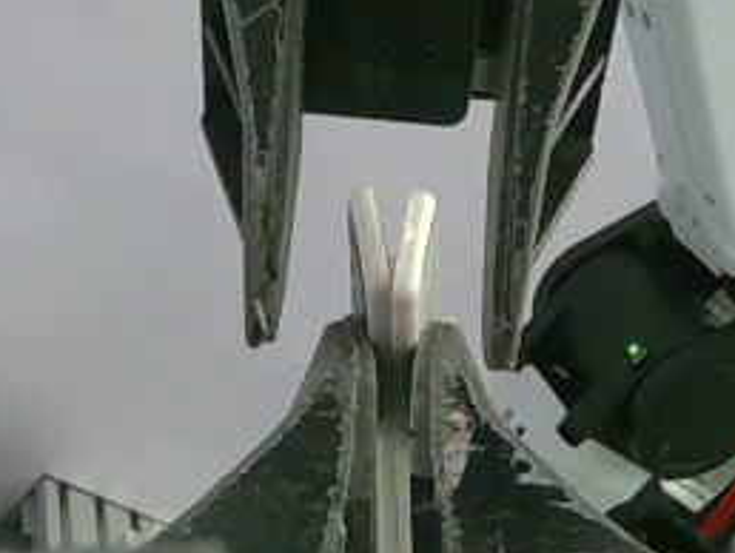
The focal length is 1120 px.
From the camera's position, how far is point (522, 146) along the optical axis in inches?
7.77

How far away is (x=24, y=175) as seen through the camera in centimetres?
68.1

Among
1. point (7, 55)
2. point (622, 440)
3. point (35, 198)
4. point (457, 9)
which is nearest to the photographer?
point (457, 9)

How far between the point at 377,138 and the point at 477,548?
2.193 feet

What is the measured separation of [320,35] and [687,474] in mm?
284

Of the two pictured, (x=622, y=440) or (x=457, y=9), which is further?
(x=622, y=440)

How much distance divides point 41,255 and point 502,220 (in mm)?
562

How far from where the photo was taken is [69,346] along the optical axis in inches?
29.58

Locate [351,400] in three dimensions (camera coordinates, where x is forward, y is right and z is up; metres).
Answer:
(0.112, -0.001, -0.012)

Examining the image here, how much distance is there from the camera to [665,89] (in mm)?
388

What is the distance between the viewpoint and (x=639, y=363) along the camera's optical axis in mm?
431

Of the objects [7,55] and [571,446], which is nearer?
[571,446]

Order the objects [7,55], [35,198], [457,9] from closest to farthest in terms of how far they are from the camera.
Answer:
[457,9]
[7,55]
[35,198]

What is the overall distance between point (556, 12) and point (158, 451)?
66.7 centimetres

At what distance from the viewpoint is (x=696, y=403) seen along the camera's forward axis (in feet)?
1.411

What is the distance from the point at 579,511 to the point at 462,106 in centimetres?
17.5

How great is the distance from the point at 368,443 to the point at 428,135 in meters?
0.653

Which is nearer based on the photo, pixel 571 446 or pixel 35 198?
pixel 571 446

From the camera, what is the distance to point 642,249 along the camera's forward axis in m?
0.468

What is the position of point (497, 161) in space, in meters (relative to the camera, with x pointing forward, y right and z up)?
(0.209, 0.025, 0.022)

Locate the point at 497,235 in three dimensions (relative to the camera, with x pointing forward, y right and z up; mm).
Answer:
(198, 23, 8)

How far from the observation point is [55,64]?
0.652 m

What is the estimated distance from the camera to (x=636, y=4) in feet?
1.215
